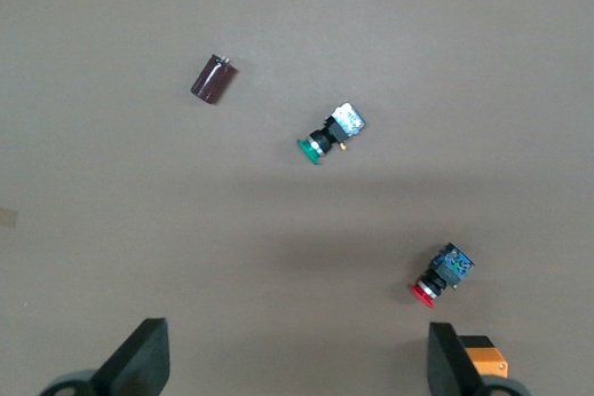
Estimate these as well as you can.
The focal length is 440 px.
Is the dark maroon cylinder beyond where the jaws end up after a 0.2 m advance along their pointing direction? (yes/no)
Yes
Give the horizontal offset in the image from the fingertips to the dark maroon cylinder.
Left 0.115 m
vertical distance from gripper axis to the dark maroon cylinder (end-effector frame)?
Up 0.129 m
